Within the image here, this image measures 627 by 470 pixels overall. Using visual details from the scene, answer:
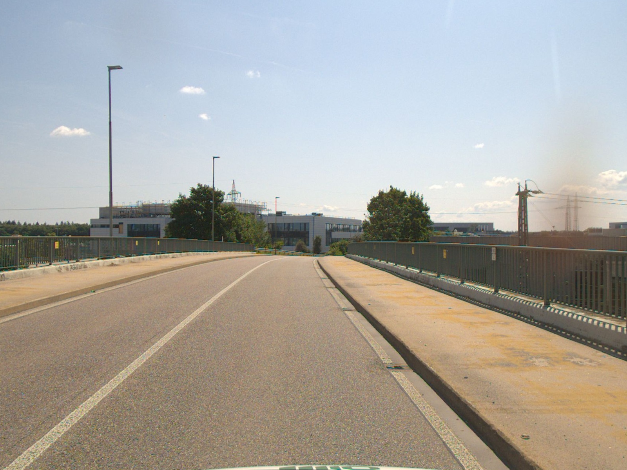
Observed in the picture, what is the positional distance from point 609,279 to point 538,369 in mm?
2399

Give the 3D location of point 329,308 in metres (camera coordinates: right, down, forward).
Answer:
(0.33, 1.47, 13.25)

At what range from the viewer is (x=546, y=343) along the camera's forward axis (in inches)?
318

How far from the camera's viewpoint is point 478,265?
14190mm

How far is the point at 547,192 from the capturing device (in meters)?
45.1

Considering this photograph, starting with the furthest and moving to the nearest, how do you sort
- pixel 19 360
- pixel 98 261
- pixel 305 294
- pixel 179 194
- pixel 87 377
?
pixel 179 194, pixel 98 261, pixel 305 294, pixel 19 360, pixel 87 377

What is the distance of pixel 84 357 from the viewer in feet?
25.0

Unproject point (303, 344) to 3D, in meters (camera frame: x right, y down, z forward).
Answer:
(-0.15, 1.44, 8.78)

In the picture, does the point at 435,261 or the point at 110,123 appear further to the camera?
the point at 110,123

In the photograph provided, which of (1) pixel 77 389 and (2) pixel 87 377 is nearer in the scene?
(1) pixel 77 389

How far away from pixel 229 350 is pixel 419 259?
1317 centimetres

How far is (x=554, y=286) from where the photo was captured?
10291 millimetres

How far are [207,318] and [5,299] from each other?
435 centimetres

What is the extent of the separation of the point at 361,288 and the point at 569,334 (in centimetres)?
833

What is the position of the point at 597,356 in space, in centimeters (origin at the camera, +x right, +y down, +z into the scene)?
(322, 131, 730)

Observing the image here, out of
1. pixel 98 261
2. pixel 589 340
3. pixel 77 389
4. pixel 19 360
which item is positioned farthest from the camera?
pixel 98 261

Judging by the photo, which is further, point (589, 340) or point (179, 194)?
point (179, 194)

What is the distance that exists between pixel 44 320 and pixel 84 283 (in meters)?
6.40

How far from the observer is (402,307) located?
40.1ft

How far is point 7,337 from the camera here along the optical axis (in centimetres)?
883

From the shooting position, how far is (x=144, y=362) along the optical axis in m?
7.42

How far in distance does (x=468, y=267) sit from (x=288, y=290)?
5.23 m

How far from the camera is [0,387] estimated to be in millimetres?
6082
